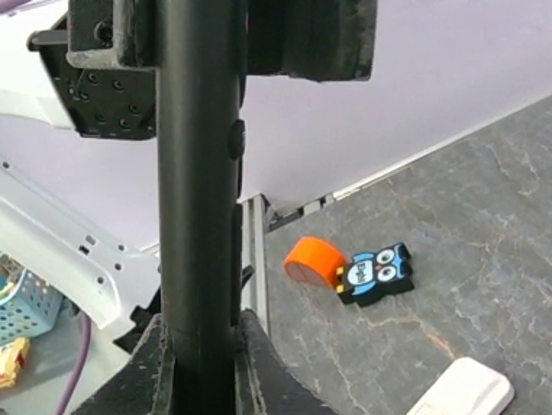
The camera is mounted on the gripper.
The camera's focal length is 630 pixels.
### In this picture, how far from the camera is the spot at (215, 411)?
It's roughly 0.113 m from the lens.

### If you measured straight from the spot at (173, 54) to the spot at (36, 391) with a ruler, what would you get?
Straight line: 0.760 m.

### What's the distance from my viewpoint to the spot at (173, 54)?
0.098 m from the camera.

